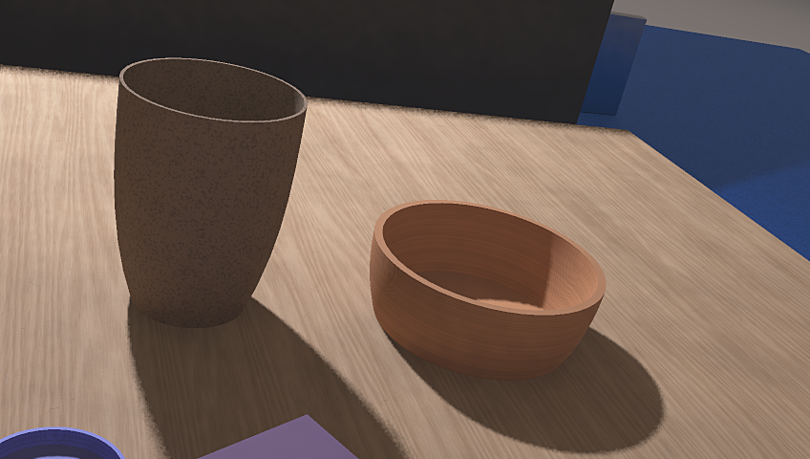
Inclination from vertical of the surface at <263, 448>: 90°
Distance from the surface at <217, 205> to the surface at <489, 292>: 21.1 centimetres
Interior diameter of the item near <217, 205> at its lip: 8.8 centimetres
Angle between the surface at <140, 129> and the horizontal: 90°
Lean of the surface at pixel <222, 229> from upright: 5°
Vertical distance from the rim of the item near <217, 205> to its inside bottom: 11.5 centimetres
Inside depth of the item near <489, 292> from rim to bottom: 4.5 centimetres
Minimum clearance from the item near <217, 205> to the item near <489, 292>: 5.4 centimetres
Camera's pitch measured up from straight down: 66°
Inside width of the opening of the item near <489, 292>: 12.7 centimetres
